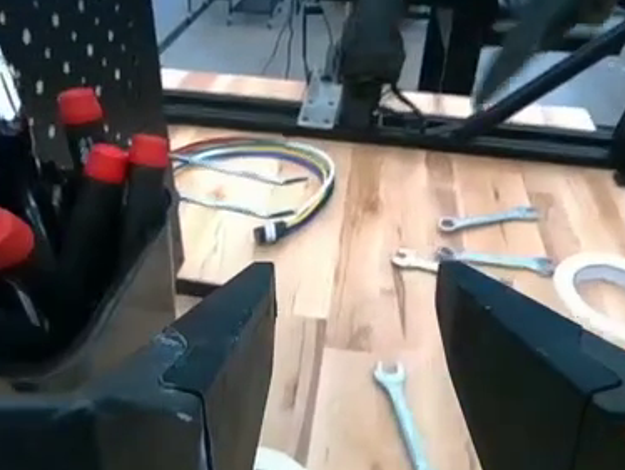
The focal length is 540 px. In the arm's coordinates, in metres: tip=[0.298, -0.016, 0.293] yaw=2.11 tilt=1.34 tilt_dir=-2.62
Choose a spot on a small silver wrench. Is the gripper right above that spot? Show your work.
Small silver wrench: at (388, 377)
Spot straight below the gripper: below the image
Error right in the image ≈ 0.063 m
Error up in the image ≈ 0.209 m
Image right, in the arm's axes = (cos(yaw), sin(yaw)) = (cos(2.11), sin(2.11)) = (-0.513, 0.858)
Image up, in the arm's axes = (-sin(yaw), cos(yaw)) = (-0.858, -0.513)
Move = error right * image right + error up * image up = 0.063 * (-0.513, 0.858) + 0.209 * (-0.858, -0.513) = (-0.212, -0.053) m
New position = tip + move = (0.298, -0.016) + (-0.212, -0.053) = (0.086, -0.069) m
Length of the move = sqrt((-0.212)^2 + (-0.053)^2) = 0.219 m
Lined up (within 0.02 m)? 0.219 >= 0.02, so no
